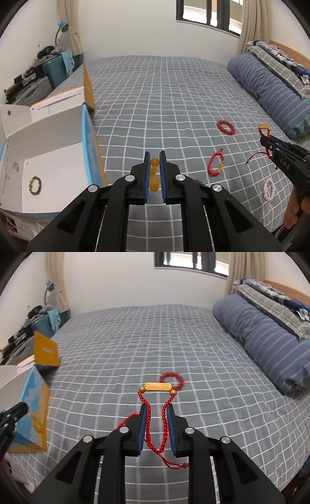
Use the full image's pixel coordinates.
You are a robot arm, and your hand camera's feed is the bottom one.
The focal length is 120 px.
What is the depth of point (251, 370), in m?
0.38
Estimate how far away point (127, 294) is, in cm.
89.0
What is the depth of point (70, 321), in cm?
88.6
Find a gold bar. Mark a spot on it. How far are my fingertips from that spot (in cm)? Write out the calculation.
Where the fingertips would meet: pixel (159, 410), depth ≈ 12.9 cm
Gold bar: pixel (157, 386), depth ≈ 12.7 cm
Forward = object depth - fingertip depth = 12.7 - 12.9 = -0.2 cm
Right of the fingertips ≈ -0.2 cm
Down from the fingertips ≈ -2.7 cm
Straight-line distance = √(forward² + right² + down²) = √((-0.2)² + (-0.2)² + (-2.7)²) = 2.7 cm
